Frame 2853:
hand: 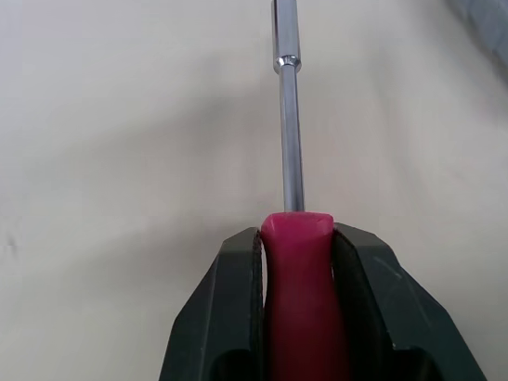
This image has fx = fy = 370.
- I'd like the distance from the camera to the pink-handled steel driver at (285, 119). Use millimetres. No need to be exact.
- 109 millimetres
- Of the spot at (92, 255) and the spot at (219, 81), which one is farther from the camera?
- the spot at (219, 81)
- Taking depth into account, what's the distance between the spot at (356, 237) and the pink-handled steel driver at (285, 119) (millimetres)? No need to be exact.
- 44 millimetres
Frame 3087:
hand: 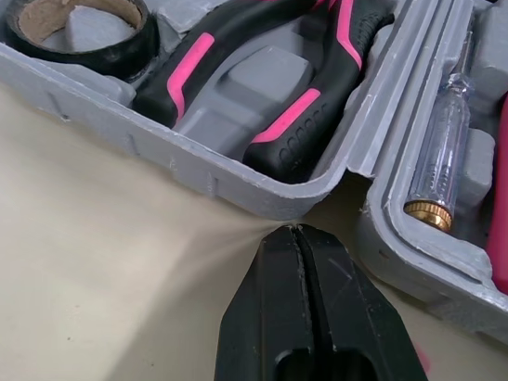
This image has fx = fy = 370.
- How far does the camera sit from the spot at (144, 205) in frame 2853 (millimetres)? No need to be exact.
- 145 millimetres
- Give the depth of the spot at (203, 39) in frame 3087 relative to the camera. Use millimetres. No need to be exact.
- 108 millimetres
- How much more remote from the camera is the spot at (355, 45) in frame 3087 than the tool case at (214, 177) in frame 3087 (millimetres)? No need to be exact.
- 31 millimetres
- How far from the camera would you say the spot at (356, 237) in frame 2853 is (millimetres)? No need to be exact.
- 82 millimetres
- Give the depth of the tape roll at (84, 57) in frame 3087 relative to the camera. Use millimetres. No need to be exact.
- 101 millimetres
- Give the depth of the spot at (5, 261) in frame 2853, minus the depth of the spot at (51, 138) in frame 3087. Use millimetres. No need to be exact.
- 25 millimetres
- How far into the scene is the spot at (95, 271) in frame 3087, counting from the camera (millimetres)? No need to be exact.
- 96 millimetres
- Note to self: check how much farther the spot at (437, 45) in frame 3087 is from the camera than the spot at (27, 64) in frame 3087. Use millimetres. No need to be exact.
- 34 millimetres
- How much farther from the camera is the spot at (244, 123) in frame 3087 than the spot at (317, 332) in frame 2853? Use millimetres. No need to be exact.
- 37 millimetres
